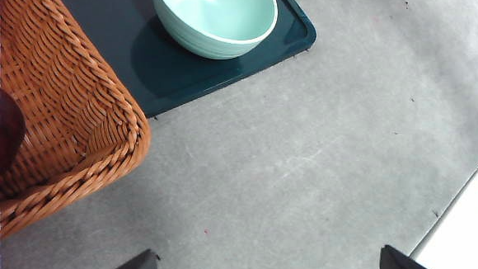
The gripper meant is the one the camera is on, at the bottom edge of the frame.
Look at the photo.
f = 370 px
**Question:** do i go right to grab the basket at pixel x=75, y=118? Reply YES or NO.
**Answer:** NO

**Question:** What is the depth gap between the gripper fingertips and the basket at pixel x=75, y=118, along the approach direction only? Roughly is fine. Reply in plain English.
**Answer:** The fingertips would draw even with the basket at pixel x=75, y=118 after a forward move of 17cm.

